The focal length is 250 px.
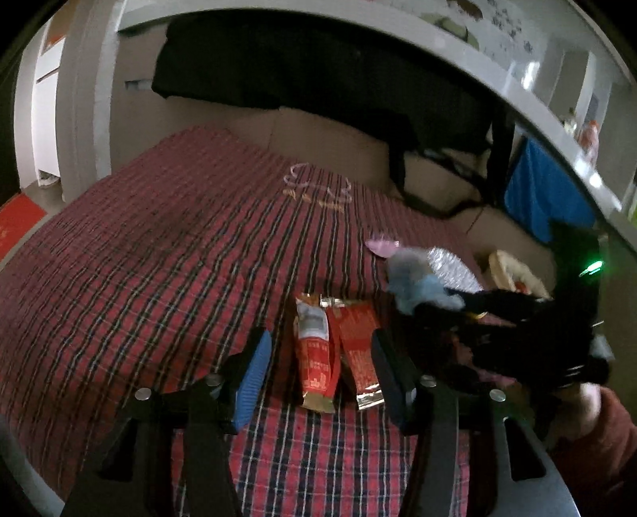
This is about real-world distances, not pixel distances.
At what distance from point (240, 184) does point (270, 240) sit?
4.67 inches

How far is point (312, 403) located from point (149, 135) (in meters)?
0.627

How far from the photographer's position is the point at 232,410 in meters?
0.061

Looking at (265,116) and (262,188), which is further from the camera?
(265,116)

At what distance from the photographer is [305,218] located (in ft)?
0.955

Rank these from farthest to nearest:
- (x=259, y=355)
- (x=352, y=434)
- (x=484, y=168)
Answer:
(x=484, y=168) > (x=352, y=434) > (x=259, y=355)

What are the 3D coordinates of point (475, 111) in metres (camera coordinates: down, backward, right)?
(-0.251, -0.294, 0.262)

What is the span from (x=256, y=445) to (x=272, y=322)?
0.297 ft

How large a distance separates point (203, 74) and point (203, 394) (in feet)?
1.555

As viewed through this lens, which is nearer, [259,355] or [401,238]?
[259,355]

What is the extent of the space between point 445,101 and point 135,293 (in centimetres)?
47.0

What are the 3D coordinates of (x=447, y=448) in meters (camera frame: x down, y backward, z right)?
(0.047, -0.041, 0.033)

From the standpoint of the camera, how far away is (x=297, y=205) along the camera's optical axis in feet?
1.012

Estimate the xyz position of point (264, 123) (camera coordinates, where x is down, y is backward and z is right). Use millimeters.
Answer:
(-250, -396, -99)

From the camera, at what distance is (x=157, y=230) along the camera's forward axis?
0.204m

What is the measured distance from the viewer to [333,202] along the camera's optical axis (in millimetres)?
344

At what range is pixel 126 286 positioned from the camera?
151mm

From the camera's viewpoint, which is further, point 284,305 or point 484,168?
point 484,168

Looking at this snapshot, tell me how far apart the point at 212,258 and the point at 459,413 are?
20.6cm

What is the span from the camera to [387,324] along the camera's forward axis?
20.7 cm

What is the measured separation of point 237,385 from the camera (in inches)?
2.78

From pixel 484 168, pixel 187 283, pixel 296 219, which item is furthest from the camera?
pixel 484 168

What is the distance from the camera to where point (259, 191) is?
309mm
